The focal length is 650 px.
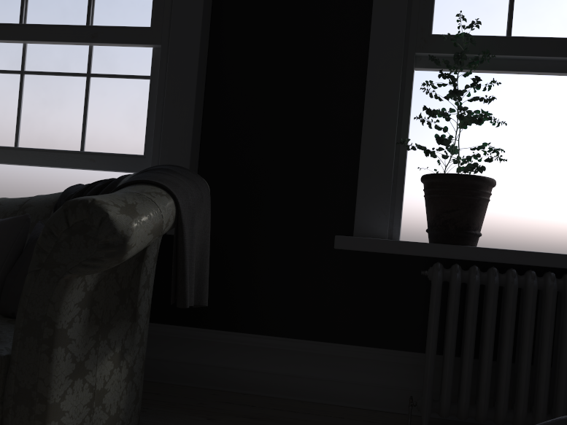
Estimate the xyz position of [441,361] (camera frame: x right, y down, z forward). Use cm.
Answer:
(84, 79, 336)

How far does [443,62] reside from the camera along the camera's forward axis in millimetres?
3221

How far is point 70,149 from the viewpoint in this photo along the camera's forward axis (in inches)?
153

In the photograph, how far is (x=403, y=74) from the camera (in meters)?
3.42

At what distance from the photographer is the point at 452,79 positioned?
3.14m

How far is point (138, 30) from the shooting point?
12.3ft

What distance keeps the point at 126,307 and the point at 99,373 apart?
272 mm

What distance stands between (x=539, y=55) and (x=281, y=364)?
2.11 meters

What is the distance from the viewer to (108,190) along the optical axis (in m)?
3.00

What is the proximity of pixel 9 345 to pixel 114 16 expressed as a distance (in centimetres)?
226

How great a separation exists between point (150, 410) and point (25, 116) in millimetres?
1968

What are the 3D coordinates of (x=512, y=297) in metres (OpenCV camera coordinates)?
(1.06, 0.39, 2.95)

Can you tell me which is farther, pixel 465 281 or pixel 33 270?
pixel 465 281

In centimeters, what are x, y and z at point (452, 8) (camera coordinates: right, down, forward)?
(88, -106, 340)

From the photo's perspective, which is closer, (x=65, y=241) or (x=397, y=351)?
(x=65, y=241)

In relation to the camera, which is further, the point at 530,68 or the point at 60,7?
the point at 60,7

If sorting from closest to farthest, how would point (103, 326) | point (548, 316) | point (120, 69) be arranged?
point (103, 326)
point (548, 316)
point (120, 69)

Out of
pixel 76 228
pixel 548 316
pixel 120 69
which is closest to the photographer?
pixel 76 228

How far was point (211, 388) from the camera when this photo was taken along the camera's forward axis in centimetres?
359

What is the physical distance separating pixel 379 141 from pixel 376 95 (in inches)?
9.5

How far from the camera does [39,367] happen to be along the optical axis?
79.6 inches

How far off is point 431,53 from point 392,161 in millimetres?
597

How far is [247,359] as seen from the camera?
3578mm
